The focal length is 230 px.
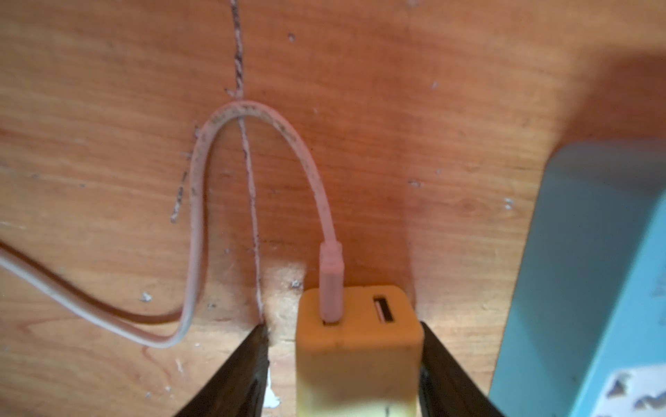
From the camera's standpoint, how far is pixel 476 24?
6.8 centimetres

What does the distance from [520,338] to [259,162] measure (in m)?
0.123

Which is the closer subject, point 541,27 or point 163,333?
point 541,27

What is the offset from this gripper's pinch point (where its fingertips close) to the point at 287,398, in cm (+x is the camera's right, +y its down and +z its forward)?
(-2.3, 3.5, 1.3)

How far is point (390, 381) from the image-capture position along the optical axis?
0.232ft

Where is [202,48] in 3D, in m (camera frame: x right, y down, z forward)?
(-0.037, -0.039, 0.064)

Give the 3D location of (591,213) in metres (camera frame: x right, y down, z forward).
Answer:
(0.077, 0.003, 0.070)

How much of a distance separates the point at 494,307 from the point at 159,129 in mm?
140

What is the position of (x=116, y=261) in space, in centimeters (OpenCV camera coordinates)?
(-7.7, 2.0, 8.1)

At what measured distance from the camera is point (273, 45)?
0.065 metres

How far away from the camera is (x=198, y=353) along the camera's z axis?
0.316ft

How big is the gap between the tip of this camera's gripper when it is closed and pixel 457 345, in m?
0.057

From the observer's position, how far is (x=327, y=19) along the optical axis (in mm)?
64

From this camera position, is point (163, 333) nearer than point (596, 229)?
No

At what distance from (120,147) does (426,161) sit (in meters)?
0.096

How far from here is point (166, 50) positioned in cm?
6.4

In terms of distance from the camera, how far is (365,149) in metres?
0.076

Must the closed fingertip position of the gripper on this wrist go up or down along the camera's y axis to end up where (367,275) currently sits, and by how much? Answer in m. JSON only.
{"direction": "up", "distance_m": 0.024}

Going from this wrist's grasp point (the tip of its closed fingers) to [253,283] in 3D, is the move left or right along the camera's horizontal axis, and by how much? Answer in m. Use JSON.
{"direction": "left", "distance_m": 0.032}

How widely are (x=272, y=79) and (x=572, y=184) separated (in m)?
0.099

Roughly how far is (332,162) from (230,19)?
4.5cm

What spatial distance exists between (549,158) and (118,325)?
0.553 feet

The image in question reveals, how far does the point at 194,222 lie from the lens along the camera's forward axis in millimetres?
79

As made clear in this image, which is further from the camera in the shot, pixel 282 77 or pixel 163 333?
pixel 163 333

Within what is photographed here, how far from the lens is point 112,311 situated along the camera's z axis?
87mm
